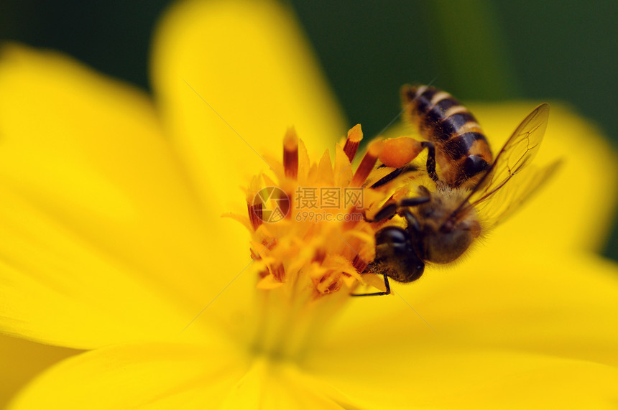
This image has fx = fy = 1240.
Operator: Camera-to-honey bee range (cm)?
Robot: 6.9 cm
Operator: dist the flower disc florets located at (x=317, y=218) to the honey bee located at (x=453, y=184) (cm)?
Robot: 0.8 cm
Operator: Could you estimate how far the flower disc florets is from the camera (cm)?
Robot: 6.9 cm
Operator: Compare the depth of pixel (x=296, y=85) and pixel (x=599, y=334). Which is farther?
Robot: pixel (x=296, y=85)
